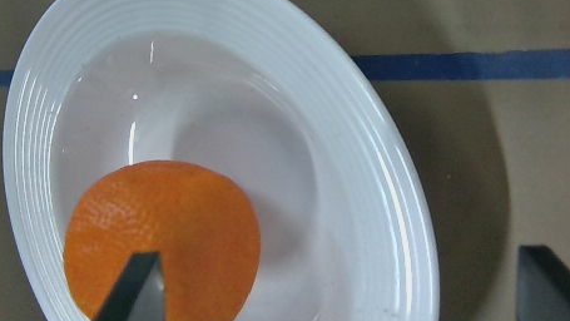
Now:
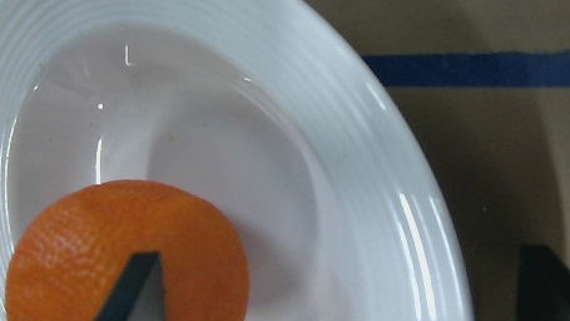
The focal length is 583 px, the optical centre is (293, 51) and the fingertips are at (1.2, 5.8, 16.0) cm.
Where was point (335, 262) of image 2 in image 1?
[331, 224]
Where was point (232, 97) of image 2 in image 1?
[245, 90]
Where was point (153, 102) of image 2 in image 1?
[177, 95]
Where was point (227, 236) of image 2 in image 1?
[243, 203]
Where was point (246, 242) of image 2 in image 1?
[258, 208]
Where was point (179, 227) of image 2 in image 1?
[206, 196]
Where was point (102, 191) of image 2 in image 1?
[140, 168]
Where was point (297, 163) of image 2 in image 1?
[300, 144]
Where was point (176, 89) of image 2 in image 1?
[197, 84]
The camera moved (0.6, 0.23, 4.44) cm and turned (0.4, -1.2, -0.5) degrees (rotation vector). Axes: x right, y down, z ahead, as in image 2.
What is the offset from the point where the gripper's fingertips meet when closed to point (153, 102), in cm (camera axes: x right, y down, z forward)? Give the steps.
Match in image 1: (177, 95)
Lens distortion: small
Corrected for the turn = (177, 95) rotated by (-0.4, 1.2, 0.5) degrees = (189, 98)
Disparity in x = 189 - 153 = 36 px
Pixels from centre = 189 - 293 = -104 px
Depth = (focal length · move right - pixels from centre · move ahead) / disparity = (583 · 0.6 - (-104) · 4.44) / 36 = (349.8 - (-461.76)) / 36 = 811.56 / 36 = 22.5 cm
Right of the camera = (x - centre x) · depth / focal length = (153 - 293) · 22.5 / 583 = -5.4 cm
Down from the camera = (y - centre y) · depth / focal length = (102 - 51) · 22.5 / 583 = 2.0 cm
From the fingertips = (right, down, depth) - fingertips = (-5.4, 2.0, 22.5) - (1.2, 5.8, 16.0) = (-6.6, -3.8, 6.5) cm
Between the fingers? no
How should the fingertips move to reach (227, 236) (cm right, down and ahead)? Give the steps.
Match in image 1: (243, 203)
Lens distortion: small
Corrected for the turn = (243, 203) rotated by (-0.4, 1.2, 0.5) degrees = (254, 207)
Disparity in y = 207 - 236 = -29 px
Pixels from centre = 207 - 51 = 156 px
Depth = (focal length · move down - pixels from centre · move ahead) / disparity = (583 · 0.23 - 156 · 4.44) / (-29) = (134.09 - 692.64) / (-29) = -558.55 / (-29) = 19.3 cm
Right of the camera = (x - centre x) · depth / focal length = (227 - 293) · 19.3 / 583 = -2.2 cm
Down from the camera = (y - centre y) · depth / focal length = (236 - 51) · 19.3 / 583 = 6.1 cm
From the fingertips = (right, down, depth) - fingertips = (-2.2, 6.1, 19.3) - (1.2, 5.8, 16.0) = (-3.4, 0.3, 3.3) cm
Between the fingers? no
